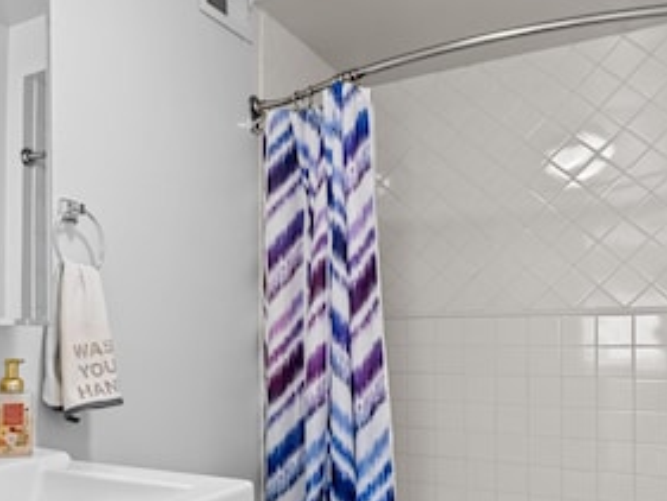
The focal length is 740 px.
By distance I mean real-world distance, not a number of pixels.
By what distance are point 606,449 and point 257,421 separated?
1173 mm

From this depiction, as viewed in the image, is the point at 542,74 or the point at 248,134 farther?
the point at 542,74

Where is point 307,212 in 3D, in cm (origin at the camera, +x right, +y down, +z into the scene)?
(-8, -10, 218)

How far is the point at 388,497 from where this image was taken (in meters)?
1.95

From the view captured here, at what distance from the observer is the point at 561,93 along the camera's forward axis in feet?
9.21

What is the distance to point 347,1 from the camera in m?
2.41

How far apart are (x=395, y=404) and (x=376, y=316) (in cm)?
100

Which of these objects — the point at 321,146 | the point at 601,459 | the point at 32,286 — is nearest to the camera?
the point at 32,286

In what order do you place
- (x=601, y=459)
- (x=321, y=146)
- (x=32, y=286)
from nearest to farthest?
(x=32, y=286) < (x=321, y=146) < (x=601, y=459)

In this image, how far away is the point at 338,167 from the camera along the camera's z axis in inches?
82.6

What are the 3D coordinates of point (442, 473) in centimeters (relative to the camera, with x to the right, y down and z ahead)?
(39, 82, 280)

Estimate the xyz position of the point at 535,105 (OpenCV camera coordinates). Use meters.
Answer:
(0.66, -0.48, 2.83)

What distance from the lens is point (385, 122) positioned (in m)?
3.06

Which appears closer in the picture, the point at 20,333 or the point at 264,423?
the point at 20,333

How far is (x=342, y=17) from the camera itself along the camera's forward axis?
252 cm

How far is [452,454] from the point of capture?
2797 mm

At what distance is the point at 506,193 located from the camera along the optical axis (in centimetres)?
283

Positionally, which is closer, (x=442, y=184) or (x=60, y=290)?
(x=60, y=290)

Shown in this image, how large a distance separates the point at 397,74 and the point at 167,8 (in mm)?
1231

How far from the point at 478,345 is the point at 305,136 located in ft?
3.52

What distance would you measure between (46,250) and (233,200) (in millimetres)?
800

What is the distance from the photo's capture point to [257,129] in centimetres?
230

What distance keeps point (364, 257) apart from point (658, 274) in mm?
1082
